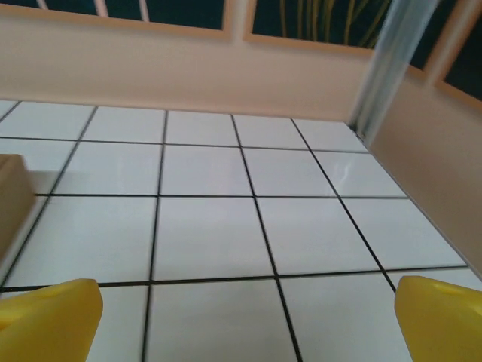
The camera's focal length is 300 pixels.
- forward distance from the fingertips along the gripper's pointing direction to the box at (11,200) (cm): 13.2
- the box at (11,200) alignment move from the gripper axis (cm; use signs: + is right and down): [-18.2, 4.2]
